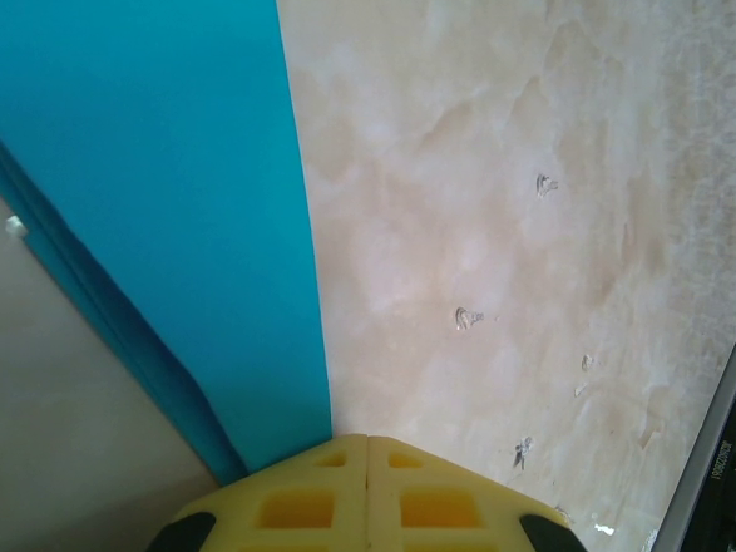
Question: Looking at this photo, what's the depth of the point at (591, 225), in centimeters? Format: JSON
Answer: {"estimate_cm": 17.4}

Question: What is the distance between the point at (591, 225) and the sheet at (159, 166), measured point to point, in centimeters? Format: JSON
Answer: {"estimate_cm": 15.2}

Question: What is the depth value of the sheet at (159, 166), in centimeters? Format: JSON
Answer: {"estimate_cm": 6.5}

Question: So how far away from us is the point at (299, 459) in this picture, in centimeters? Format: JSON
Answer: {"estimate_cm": 7.9}

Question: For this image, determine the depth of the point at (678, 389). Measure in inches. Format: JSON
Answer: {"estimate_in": 10.9}

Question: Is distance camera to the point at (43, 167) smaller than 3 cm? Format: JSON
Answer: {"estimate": false}

